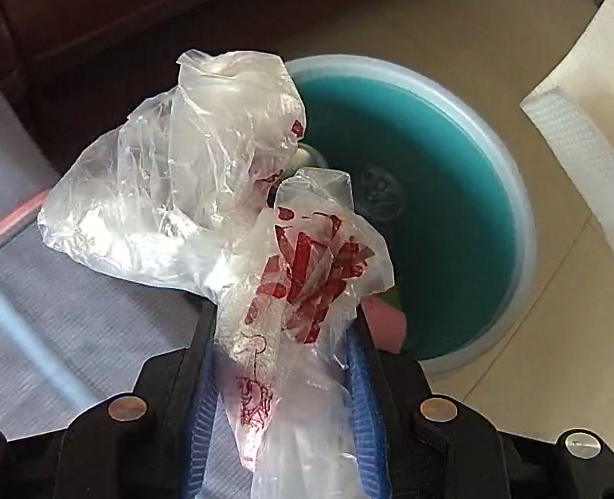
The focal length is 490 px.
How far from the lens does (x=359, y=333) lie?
103mm

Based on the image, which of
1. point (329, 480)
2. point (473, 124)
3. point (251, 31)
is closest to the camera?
point (329, 480)

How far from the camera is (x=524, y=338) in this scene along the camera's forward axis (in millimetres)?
794

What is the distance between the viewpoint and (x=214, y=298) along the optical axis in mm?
104

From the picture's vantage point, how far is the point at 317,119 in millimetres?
374

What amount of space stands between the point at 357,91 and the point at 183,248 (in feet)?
0.941

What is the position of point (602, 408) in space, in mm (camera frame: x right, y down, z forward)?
(568, 319, 784)

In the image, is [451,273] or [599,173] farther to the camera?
[451,273]

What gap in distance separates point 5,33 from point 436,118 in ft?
1.224

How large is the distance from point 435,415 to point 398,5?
1.149 metres

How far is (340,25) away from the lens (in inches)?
37.70

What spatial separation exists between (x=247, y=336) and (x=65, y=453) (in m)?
0.043

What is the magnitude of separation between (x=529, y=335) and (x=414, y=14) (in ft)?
2.480

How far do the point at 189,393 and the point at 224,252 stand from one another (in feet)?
0.105

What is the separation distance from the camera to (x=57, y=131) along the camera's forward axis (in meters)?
0.552

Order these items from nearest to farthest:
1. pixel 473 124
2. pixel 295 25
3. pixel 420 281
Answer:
pixel 473 124 → pixel 420 281 → pixel 295 25

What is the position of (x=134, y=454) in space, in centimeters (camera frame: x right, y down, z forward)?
(-2.7, 3.4, 7.1)

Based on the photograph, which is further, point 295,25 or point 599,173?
point 295,25

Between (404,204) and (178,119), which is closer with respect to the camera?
(178,119)

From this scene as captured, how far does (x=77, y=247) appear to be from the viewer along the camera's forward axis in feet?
0.370

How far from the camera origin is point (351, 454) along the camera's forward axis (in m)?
0.096

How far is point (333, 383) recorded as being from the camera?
10.1 centimetres

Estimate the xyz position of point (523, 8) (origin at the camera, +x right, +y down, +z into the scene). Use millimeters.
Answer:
(647, -683, 1203)
